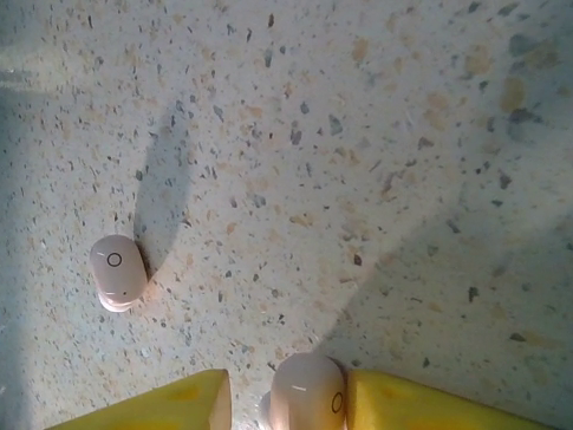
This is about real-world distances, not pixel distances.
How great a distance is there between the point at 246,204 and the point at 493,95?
58 millimetres

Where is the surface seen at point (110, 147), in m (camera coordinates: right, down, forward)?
(-0.055, -0.021, 0.144)

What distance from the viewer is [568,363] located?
66mm

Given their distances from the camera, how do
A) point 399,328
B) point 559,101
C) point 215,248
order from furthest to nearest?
point 215,248 → point 399,328 → point 559,101

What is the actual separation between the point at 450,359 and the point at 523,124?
1.59 inches

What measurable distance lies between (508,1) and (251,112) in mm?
53

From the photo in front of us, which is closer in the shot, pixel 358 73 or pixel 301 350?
pixel 358 73

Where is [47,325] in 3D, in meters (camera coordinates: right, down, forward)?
(-0.116, 0.054, 0.221)

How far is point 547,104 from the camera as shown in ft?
0.203

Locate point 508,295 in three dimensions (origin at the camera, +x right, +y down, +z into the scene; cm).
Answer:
(3.4, 1.2, 7.0)

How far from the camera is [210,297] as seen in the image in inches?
4.85

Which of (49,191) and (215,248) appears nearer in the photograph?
(215,248)

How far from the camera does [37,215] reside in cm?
20.1

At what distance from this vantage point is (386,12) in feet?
0.244

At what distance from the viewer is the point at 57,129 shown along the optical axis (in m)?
0.168

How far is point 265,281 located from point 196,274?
27mm

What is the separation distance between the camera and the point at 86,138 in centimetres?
15.3

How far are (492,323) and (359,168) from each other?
34 millimetres

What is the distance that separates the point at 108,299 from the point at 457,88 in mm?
112

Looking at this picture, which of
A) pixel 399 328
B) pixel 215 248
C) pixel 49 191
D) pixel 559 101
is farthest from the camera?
pixel 49 191

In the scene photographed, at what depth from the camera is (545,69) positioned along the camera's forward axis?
6.1 centimetres

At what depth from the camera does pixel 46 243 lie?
7.86 inches
